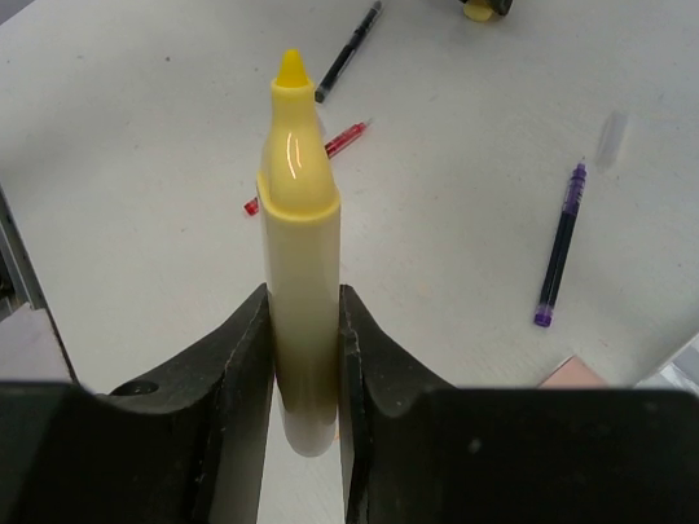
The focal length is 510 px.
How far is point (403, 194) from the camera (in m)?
0.373
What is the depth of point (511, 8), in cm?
41.9
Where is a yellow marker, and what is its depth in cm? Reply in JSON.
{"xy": [298, 194], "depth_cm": 8.6}
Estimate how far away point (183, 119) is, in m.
0.467
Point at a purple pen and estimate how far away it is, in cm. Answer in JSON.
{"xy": [549, 296], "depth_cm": 30.9}
